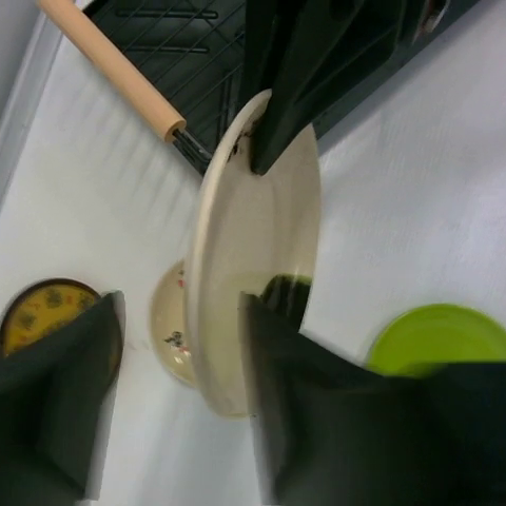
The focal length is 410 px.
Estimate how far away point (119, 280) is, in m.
0.479
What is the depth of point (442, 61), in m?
0.452
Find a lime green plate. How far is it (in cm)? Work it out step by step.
Pixel: (434, 334)
Edges: (372, 348), (503, 328)
Size in pixels = sqrt((503 - 372)^2 + (348 - 328)^2) = 133 px
True size ≈ 12.9 cm
Distance = focal length * true size / size in pixels = 410 * 12.9 / 133 = 39.8 cm
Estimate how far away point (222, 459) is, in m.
0.441
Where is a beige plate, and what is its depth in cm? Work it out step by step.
Pixel: (168, 327)
Edges: (164, 274), (174, 374)
Size in pixels = sqrt((174 - 164)^2 + (374 - 274)^2) = 100 px
True size ≈ 11.0 cm
Distance = focal length * true size / size in pixels = 410 * 11.0 / 100 = 45.1 cm
